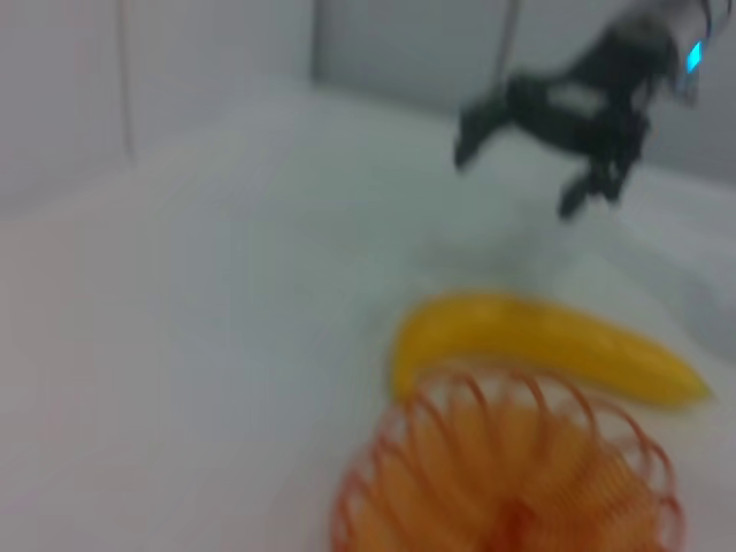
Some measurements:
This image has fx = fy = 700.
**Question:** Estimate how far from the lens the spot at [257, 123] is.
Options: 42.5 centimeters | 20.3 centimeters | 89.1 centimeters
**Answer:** 89.1 centimeters

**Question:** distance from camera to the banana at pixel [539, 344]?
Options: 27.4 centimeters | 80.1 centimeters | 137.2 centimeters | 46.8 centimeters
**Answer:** 46.8 centimeters

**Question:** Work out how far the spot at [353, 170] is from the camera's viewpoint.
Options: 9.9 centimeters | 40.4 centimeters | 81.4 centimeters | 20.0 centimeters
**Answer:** 81.4 centimeters

